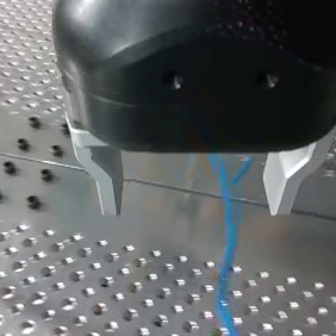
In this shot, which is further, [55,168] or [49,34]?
[49,34]

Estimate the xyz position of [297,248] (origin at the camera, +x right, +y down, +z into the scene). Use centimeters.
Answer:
(10.1, 6.3, 33.3)

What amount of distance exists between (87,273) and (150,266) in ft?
0.148

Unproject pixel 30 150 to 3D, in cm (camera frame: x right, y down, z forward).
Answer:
(-11.9, -1.5, 36.8)

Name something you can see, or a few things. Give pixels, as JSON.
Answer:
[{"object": "blue cable", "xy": [231, 235]}]

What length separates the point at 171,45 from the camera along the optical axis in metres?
0.071

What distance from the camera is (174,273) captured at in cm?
30.2

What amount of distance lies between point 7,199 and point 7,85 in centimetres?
15.1

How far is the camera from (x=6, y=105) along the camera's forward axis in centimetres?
40.6

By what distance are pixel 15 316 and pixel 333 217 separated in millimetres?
260

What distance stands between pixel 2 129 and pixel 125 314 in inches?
8.19

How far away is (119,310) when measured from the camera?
0.276 metres

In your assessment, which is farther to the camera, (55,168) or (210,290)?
(55,168)

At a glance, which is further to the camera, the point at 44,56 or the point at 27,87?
the point at 44,56

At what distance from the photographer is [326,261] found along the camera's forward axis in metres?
0.328

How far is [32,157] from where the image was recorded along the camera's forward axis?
363 millimetres

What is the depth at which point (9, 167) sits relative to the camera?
0.343m

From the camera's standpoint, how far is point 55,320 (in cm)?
26.4
